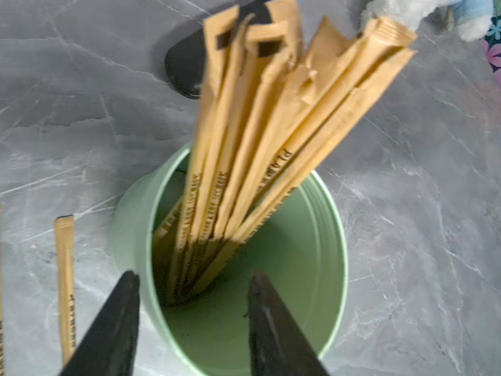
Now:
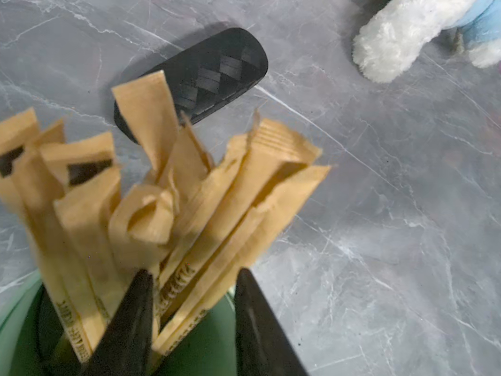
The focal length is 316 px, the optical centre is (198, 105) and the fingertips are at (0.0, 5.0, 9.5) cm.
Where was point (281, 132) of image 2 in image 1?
[389, 25]
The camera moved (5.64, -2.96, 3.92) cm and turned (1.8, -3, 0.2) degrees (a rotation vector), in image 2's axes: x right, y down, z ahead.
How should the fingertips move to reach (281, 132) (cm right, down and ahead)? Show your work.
Match in image 1: (389, 25)
Lens distortion: small
Without the rotation = (389, 25) rotated by (-1.8, 3, -0.2) degrees = (410, 32)
Shift in x = 410 − 281 = 129 px
Pixels from centre = 410 − 198 = 212 px
Depth = (focal length × move right − pixels from centre × move ahead) / shift = (316 × 5.64 − 212 × 3.92) / 129 = (1782.24 − 831.04) / 129 = 951.2 / 129 = 7.4 cm
Right of the camera = (x − centre x) × depth / focal length = (281 − 198) × 7.4 / 316 = 1.9 cm
Down from the camera = (y − centre y) × depth / focal length = (132 − 105) × 7.4 / 316 = 0.6 cm
Offset = (right, down, depth) − fingertips = (1.9, 0.6, 7.4) − (0.0, 5.0, 9.5) = (1.9, -4.4, -2.1) cm
Between the fingers? no
